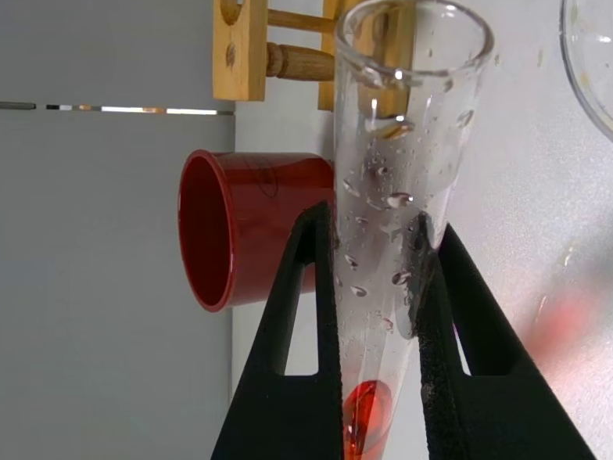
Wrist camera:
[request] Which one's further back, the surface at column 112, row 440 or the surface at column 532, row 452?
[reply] the surface at column 112, row 440
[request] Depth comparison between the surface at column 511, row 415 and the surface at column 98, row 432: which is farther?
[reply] the surface at column 98, row 432
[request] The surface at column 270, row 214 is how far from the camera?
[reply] 0.236 m
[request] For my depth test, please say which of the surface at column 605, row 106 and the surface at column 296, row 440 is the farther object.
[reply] the surface at column 605, row 106
